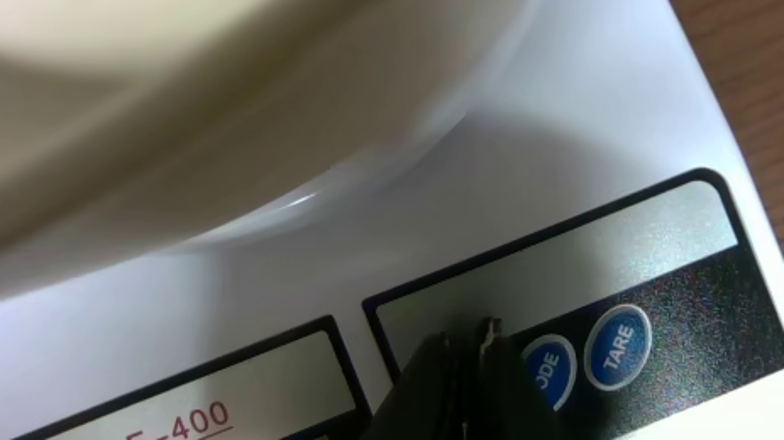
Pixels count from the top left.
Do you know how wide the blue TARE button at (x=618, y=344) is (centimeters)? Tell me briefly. Looks like 1.1 centimetres.
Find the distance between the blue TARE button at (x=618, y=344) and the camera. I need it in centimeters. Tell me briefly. 9.5 centimetres from the camera.
